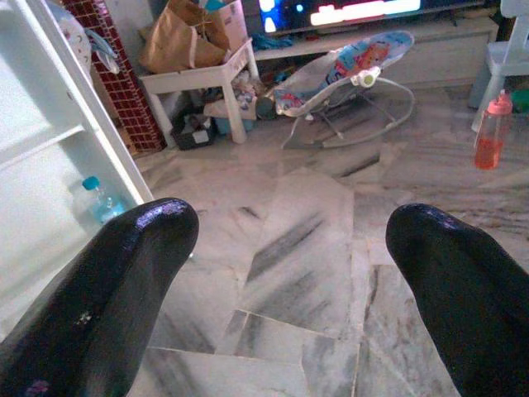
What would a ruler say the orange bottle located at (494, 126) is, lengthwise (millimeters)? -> 271 millimetres
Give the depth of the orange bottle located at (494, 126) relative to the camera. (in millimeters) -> 1119 millimetres
